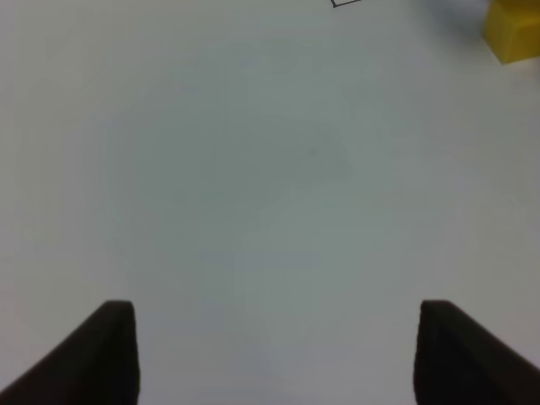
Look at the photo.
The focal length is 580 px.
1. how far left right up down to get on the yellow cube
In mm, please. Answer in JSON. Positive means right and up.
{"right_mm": 199, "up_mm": 10}
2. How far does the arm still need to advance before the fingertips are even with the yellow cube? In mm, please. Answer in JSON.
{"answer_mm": 365}
